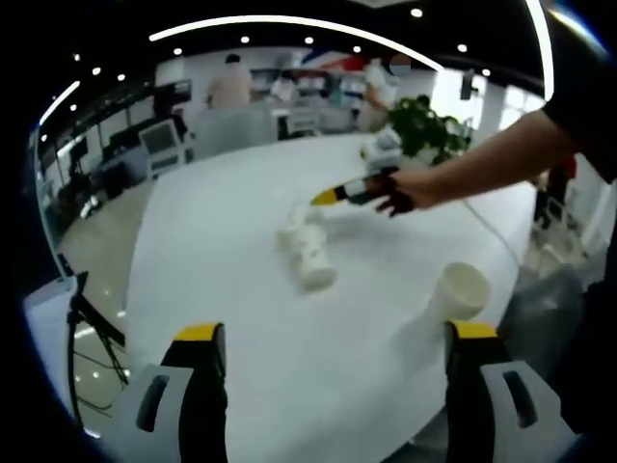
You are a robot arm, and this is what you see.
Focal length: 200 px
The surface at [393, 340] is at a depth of 253 millimetres.
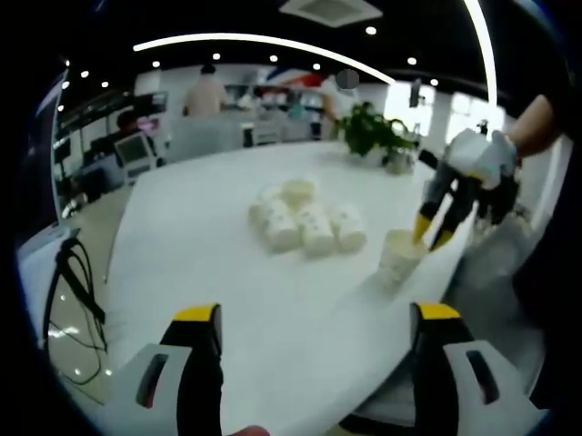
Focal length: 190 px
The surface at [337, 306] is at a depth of 258 millimetres.
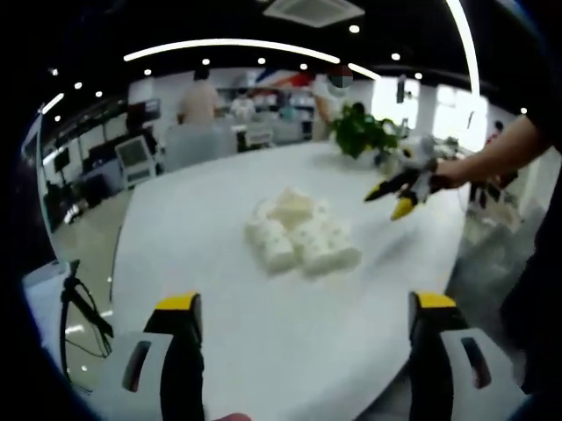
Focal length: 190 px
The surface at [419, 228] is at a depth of 452 millimetres.
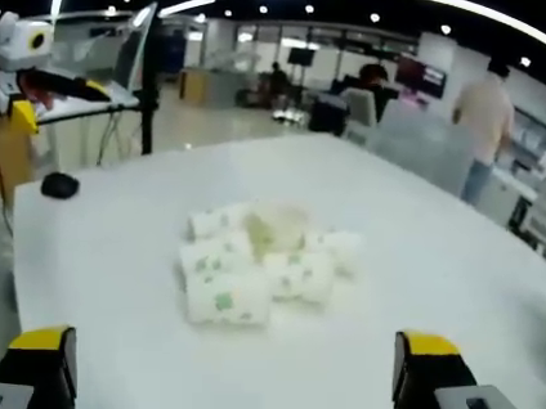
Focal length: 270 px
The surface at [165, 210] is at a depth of 448 millimetres.
